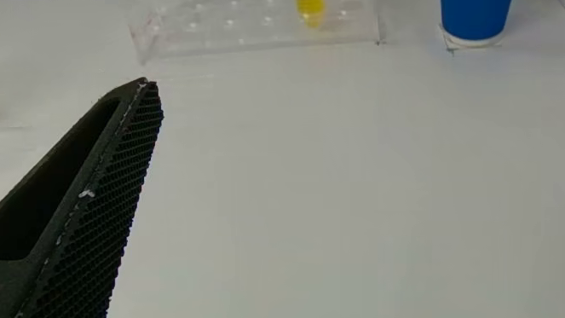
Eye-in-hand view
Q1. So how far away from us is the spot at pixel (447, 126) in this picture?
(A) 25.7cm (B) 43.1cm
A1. (B)

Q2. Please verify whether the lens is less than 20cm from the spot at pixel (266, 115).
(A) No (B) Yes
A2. (A)

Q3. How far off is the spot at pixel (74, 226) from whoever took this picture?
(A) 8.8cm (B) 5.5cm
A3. (A)

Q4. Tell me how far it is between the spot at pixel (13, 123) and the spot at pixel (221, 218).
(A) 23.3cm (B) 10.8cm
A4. (A)

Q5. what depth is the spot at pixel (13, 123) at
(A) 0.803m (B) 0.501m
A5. (B)

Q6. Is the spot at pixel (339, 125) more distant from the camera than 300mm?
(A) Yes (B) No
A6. (A)

